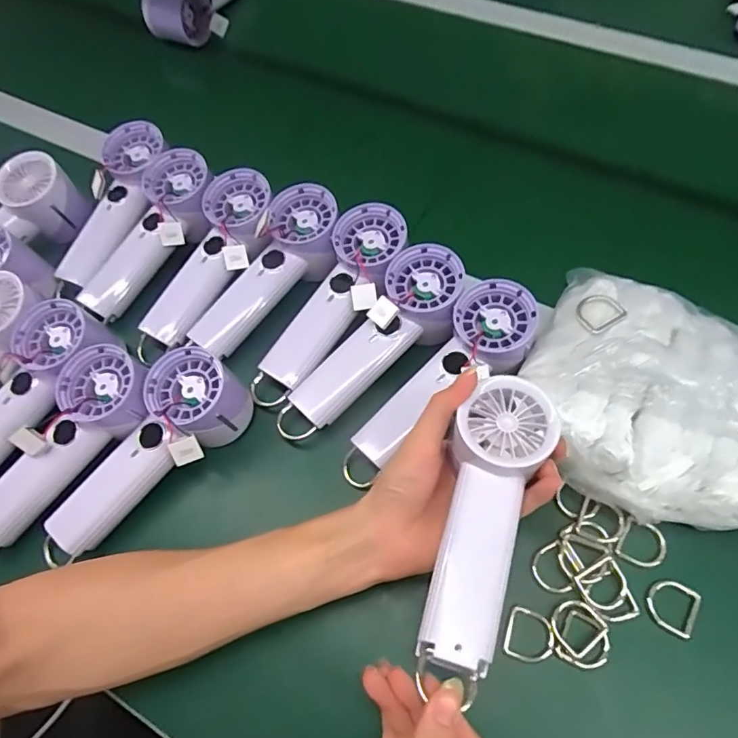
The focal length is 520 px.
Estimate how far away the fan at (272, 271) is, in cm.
46.5
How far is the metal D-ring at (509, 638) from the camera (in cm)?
35.0
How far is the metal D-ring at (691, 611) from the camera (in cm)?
35.8
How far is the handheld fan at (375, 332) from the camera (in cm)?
42.2
